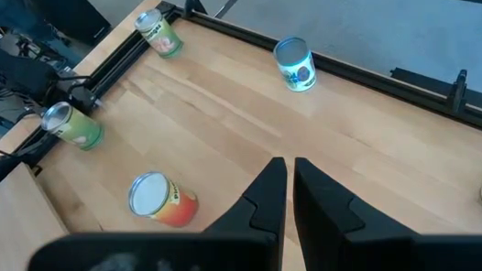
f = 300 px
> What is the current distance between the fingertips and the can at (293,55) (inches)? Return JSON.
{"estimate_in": 16.9}
